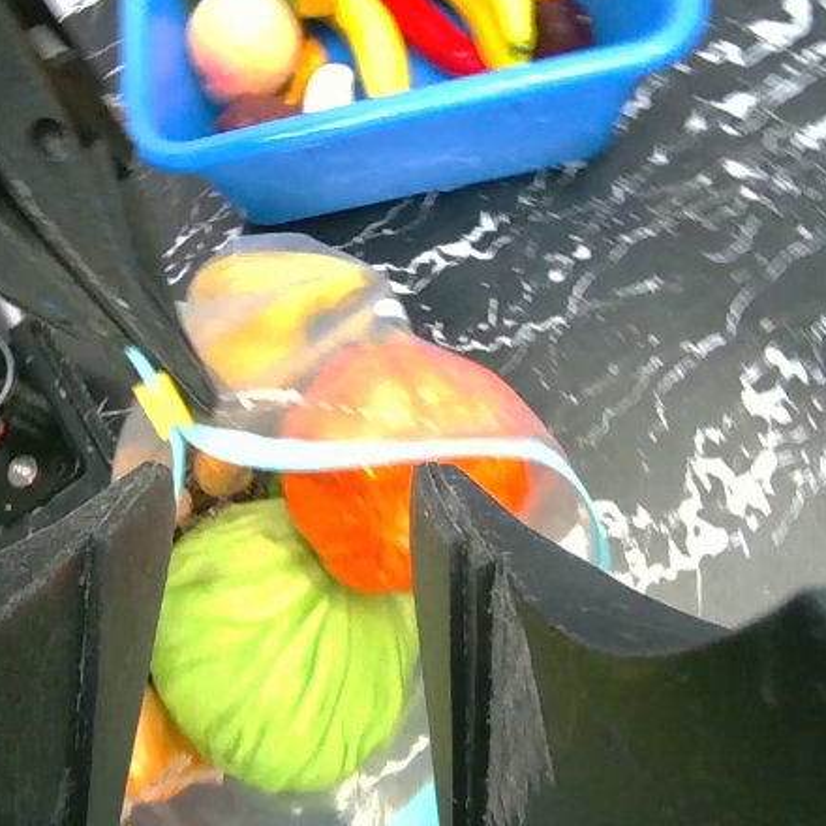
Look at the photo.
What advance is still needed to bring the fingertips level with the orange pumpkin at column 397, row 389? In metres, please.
0.065 m.
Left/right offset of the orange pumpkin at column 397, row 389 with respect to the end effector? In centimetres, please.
2.7 cm right.
